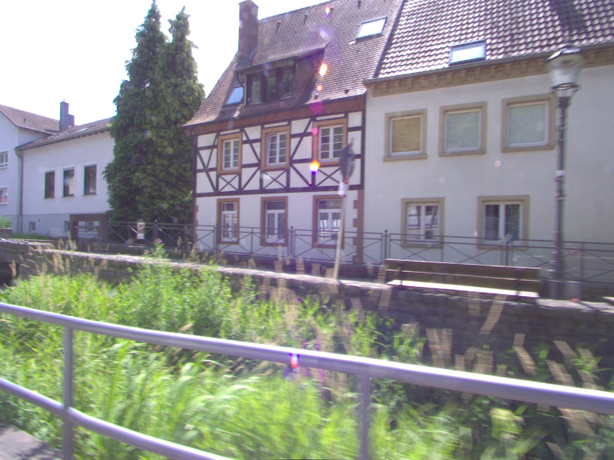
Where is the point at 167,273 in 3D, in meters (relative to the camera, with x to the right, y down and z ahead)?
(-2.75, 0.82, 7.38)

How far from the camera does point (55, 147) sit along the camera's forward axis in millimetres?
25566

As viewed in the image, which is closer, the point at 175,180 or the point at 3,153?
the point at 175,180

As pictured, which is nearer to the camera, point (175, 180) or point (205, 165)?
point (205, 165)

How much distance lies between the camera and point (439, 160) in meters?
12.3

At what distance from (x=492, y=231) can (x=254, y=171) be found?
29.9ft

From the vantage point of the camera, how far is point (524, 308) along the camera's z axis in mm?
4924

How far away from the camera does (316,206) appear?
14199mm

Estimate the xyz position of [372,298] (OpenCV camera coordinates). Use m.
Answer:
(1.02, 1.03, 5.88)

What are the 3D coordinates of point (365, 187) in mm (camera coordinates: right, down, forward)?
(2060, -1443, 13339)

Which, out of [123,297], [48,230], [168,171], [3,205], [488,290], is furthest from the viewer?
[3,205]

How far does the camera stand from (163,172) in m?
18.6

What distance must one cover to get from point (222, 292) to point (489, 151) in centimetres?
935

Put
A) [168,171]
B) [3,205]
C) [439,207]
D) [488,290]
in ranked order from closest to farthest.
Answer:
[488,290] → [439,207] → [168,171] → [3,205]

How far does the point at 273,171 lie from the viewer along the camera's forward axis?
15097 mm

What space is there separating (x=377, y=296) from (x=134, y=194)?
1692 cm

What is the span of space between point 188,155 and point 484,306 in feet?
56.0

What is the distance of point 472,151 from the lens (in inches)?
469

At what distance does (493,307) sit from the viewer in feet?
16.7

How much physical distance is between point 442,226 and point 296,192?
5512mm

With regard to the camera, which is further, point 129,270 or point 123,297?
point 129,270

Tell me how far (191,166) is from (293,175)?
7.30m

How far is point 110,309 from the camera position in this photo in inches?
269
